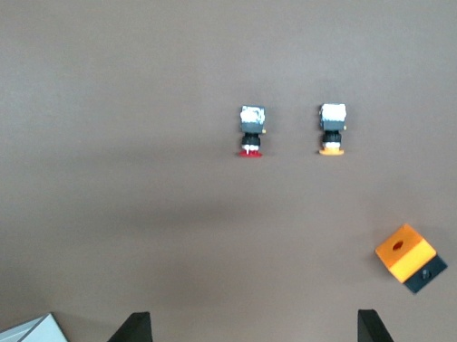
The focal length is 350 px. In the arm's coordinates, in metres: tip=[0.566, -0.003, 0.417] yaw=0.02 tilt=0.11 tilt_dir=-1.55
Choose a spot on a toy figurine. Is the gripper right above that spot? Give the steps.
Toy figurine: at (250, 133)
Going straight down, the gripper lands at: (268, 168)
Offset right in the picture ≈ -0.025 m
Offset up in the picture ≈ 0.059 m
Picture right, in the arm's axes = (cos(yaw), sin(yaw)) = (cos(0.02), sin(0.02)) = (1.000, 0.020)
Picture up, in the arm's axes = (-sin(yaw), cos(yaw)) = (-0.020, 1.000)
Move = offset right × picture right + offset up × picture up = -0.025 × (1.000, 0.020) + 0.059 × (-0.020, 1.000) = (-0.026, 0.058) m
Target = tip + move = (0.566, -0.003) + (-0.026, 0.058) = (0.540, 0.055) m
Length of the move = √((-0.026)² + 0.058²) = 0.064 m
Lined up (within 0.02 m)? 0.064 ≥ 0.02, so no
